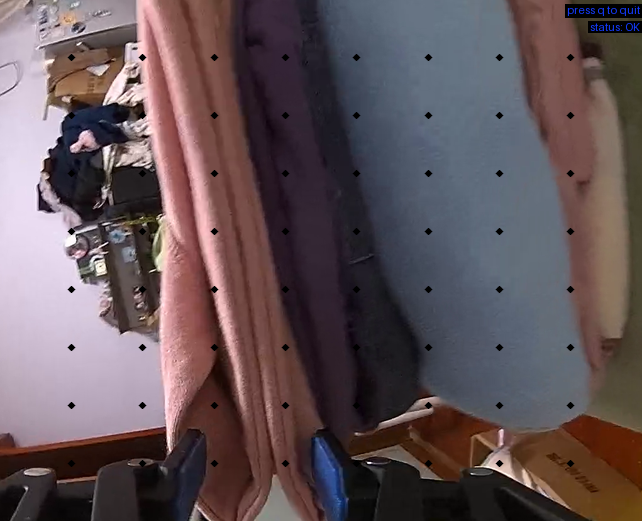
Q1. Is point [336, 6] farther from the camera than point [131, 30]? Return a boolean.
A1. false

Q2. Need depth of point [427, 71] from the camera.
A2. 167 millimeters

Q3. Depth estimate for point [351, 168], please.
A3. 187 millimeters

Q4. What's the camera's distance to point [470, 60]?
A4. 163 millimeters

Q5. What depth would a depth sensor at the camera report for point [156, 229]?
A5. 2363 millimeters

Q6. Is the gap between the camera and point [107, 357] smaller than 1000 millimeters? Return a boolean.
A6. false

